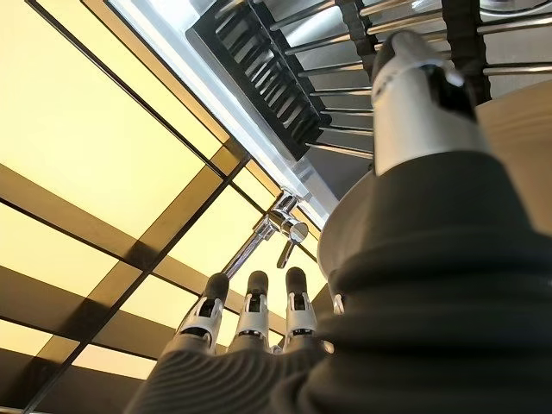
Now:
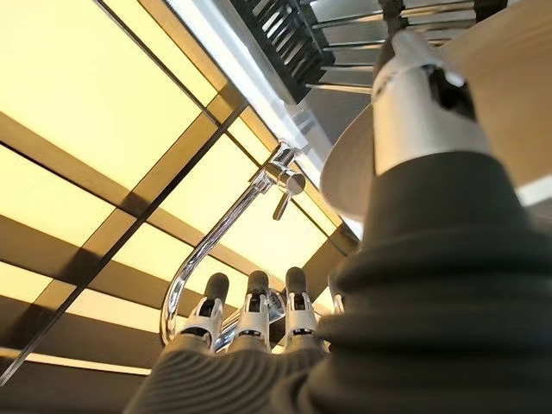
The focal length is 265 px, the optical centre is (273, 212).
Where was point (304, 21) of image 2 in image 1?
[301, 90]
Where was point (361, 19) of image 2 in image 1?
[355, 92]
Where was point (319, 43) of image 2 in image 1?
[316, 107]
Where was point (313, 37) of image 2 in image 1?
[311, 102]
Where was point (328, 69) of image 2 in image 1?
[325, 129]
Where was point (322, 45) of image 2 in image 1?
[319, 109]
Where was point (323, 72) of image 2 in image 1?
[321, 131]
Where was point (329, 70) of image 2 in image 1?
[326, 130]
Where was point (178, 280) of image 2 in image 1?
hidden
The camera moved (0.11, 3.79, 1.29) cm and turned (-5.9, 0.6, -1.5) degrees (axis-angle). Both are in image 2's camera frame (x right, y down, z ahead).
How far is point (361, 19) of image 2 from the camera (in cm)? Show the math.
Match in image 1: (355, 92)
Lens distortion: small
Corrected for the turn = (355, 92) rotated by (5.9, -0.6, 1.5) degrees = (360, 60)
Parallax in y = 60 - 19 = 41 px
Pixels from centre = 60 - 212 = -152 px
Depth = (focal length * move down - pixels from centre * move ahead) / parallax = (265 * 3.79 - (-152) * 1.29) / 41 = (1004.35 - (-196.08)) / 41 = 1200.43 / 41 = 29.3 cm
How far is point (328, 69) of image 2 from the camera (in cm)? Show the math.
Match in image 1: (325, 129)
Lens distortion: small
Corrected for the turn = (325, 129) rotated by (5.9, -0.6, 1.5) degrees = (327, 100)
Parallax in y = 100 - 69 = 31 px
Pixels from centre = 100 - 212 = -112 px
Depth = (focal length * move down - pixels from centre * move ahead) / parallax = (265 * 3.79 - (-112) * 1.29) / 31 = (1004.35 - (-144.48)) / 31 = 1148.83 / 31 = 37.1 cm
